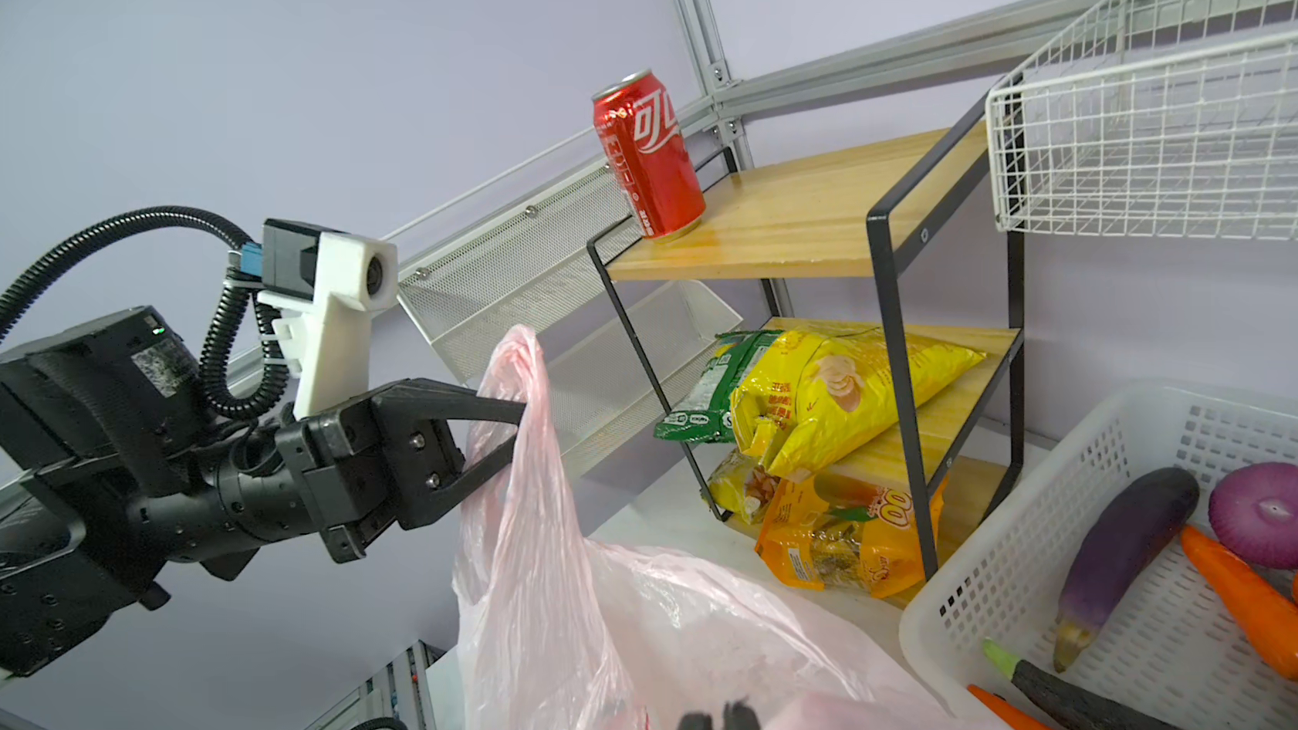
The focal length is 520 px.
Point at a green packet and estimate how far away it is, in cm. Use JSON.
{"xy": [698, 422], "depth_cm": 52.6}
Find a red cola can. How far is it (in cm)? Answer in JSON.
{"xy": [636, 123], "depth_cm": 40.3}
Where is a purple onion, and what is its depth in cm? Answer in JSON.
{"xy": [1279, 512], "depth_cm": 37.6}
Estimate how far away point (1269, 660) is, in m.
0.359
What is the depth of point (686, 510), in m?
0.733
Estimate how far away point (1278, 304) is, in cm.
39.0
